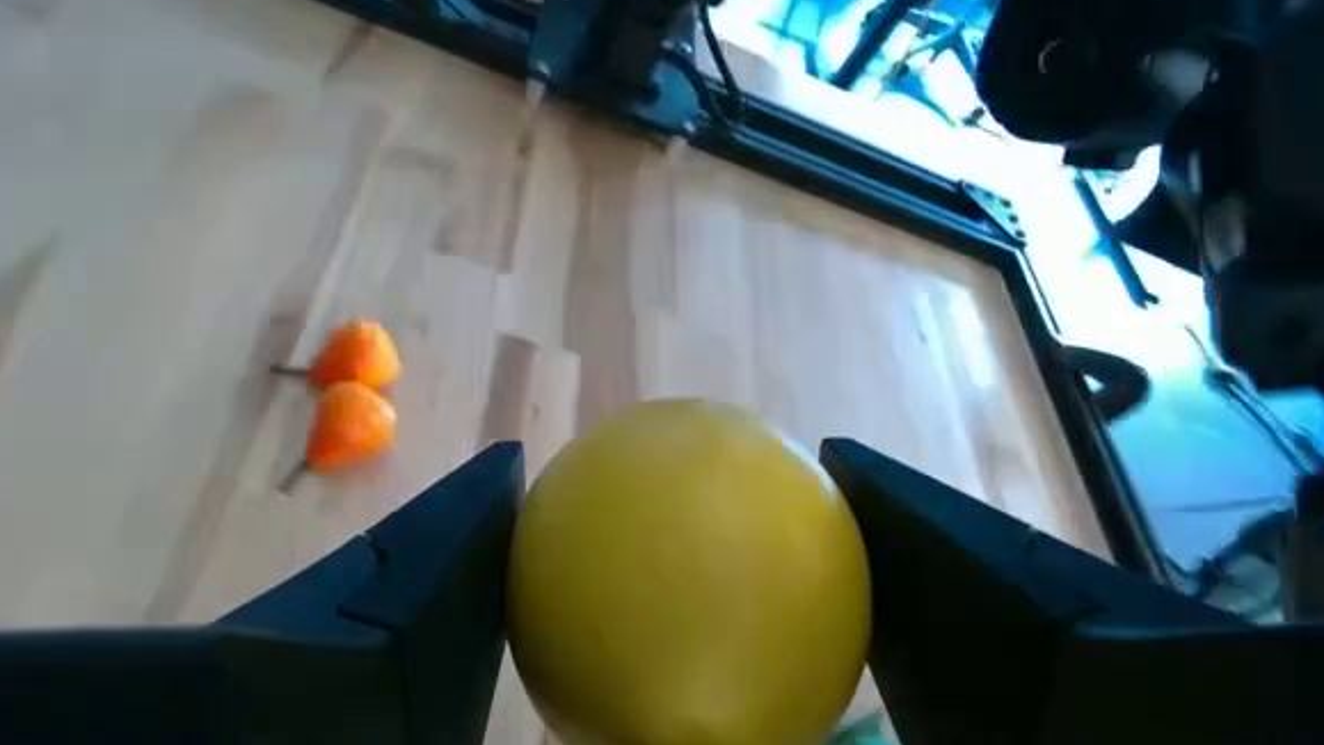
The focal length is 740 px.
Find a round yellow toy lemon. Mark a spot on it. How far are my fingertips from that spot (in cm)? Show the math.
Where the fingertips would meet: at (686, 465), depth ≈ 10.9 cm
Round yellow toy lemon: at (687, 570), depth ≈ 7.5 cm
Ahead = object depth - fingertip depth = 7.5 - 10.9 = -3.4 cm
Right of the fingertips ≈ -0.3 cm
Down from the fingertips ≈ 0.5 cm
Distance = sqrt(ahead^2 + right^2 + down^2) = sqrt((-3.4)^2 + (-0.3)^2 + 0.5^2) = 3.4 cm
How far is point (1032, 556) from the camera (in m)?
0.07
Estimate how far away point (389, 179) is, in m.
0.41
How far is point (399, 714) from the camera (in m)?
0.06
